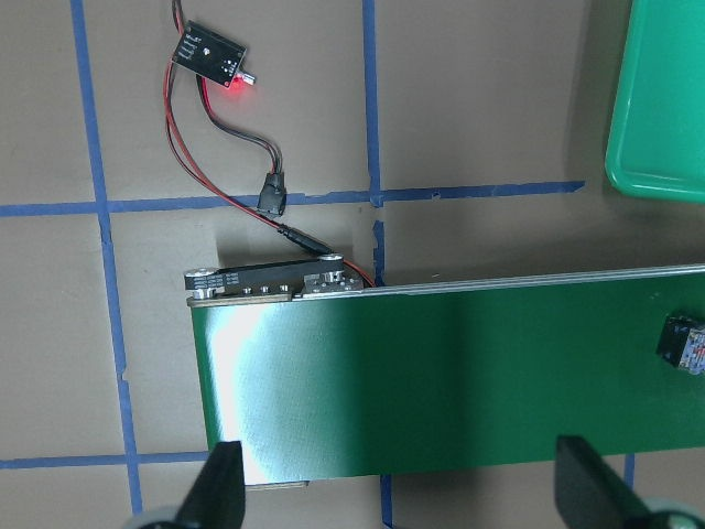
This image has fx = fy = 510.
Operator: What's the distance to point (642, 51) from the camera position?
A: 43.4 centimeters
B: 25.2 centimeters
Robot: A
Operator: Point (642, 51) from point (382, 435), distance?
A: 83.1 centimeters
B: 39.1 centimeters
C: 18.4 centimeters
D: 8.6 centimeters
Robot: B
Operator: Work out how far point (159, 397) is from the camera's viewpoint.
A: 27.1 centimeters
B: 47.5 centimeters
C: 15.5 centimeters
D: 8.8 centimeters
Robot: B
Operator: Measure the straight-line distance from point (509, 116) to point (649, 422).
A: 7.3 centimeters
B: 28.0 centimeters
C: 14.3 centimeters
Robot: B
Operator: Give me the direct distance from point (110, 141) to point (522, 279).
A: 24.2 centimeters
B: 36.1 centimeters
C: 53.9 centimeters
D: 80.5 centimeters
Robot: B
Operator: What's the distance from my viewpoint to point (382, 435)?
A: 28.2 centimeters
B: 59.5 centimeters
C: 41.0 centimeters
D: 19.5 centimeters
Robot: C
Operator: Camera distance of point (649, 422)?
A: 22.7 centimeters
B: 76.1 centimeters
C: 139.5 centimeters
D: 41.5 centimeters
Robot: D
